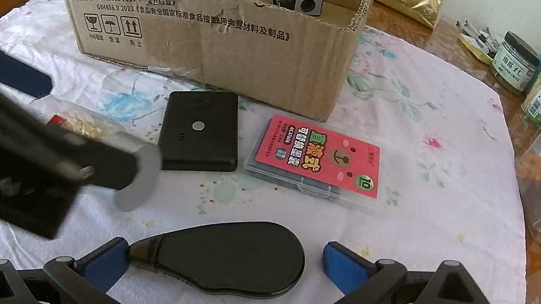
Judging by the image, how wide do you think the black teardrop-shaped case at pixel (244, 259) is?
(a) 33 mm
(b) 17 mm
(a)
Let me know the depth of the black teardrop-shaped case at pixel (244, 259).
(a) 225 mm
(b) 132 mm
(b)
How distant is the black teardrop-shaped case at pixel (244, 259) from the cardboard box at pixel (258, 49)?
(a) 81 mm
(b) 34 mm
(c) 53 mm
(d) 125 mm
(d)
